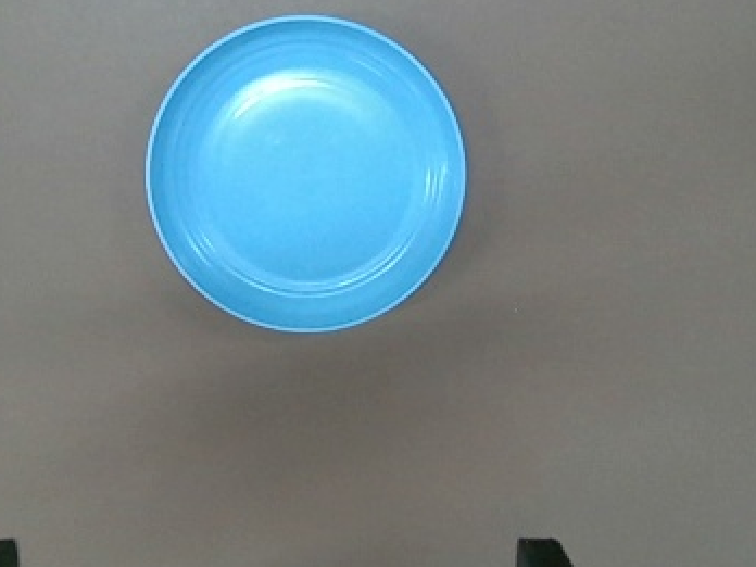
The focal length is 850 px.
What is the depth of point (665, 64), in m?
0.533
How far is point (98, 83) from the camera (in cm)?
52.8
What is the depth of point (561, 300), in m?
0.563
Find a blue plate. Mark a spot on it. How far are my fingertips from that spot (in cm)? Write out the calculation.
Where the fingertips would meet: at (271, 558), depth ≈ 16.4 cm
Blue plate: at (305, 144), depth ≈ 53.3 cm
Forward = object depth − fingertip depth = 53.3 − 16.4 = 36.9 cm
Right of the fingertips ≈ -0.2 cm
Down from the fingertips ≈ -12.2 cm
Total distance = √(forward² + right² + down²) = √(36.9² + (-0.2)² + (-12.2)²) = 38.9 cm
